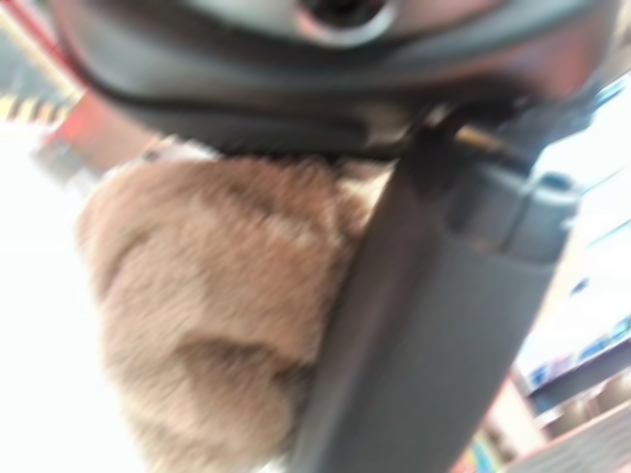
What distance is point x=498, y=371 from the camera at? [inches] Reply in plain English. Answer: The camera's distance to point x=498, y=371 comes out to 2.5 inches.
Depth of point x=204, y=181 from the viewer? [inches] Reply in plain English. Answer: Measured from the camera, point x=204, y=181 is 2.6 inches away.
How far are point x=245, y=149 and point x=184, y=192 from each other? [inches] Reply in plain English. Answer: The distance from point x=245, y=149 to point x=184, y=192 is 0.7 inches.
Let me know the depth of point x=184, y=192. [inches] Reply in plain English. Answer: Point x=184, y=192 sits 2.6 inches from the camera.
